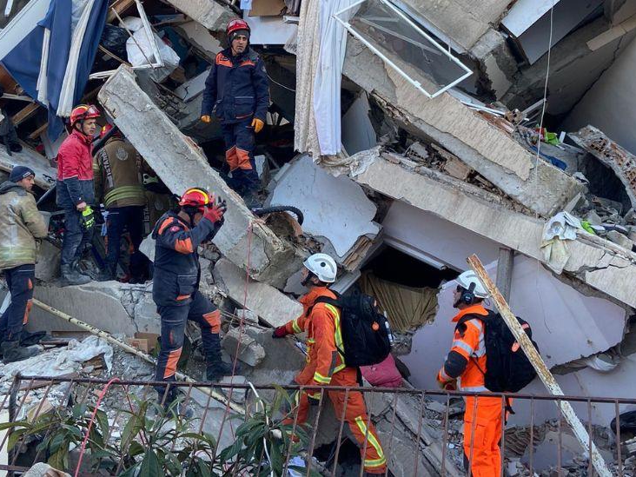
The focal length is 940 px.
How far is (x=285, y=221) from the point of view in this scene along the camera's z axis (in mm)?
9337

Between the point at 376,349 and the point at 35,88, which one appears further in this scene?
the point at 35,88

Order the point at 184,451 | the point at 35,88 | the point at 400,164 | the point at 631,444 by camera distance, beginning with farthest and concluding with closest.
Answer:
the point at 35,88 > the point at 400,164 > the point at 631,444 > the point at 184,451

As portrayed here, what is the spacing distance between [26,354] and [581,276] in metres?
4.93

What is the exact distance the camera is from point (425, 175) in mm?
8497

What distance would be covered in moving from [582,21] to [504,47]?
1054 millimetres

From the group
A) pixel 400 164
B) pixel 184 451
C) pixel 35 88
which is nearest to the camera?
pixel 184 451

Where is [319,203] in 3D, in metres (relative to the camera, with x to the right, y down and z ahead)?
(0.01, -0.36, 9.64)

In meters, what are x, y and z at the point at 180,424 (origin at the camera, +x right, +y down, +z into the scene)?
(-0.81, 1.09, 5.52)

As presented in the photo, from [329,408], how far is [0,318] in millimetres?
3152

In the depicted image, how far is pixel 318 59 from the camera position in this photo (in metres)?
8.69

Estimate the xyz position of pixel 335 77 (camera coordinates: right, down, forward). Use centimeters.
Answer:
(16, -148, 866)

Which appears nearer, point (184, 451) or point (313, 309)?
point (184, 451)

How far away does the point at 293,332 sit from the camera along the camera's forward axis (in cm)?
768

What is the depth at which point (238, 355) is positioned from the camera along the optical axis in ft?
28.0

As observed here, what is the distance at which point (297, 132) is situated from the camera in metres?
9.06

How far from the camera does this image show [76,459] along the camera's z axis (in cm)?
607

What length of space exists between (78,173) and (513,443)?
4694 mm

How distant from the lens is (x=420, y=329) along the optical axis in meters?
9.52

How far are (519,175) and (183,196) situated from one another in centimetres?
285

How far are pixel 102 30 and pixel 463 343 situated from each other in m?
5.49

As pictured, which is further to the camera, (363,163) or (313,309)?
(363,163)

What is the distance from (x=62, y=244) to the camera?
9632mm
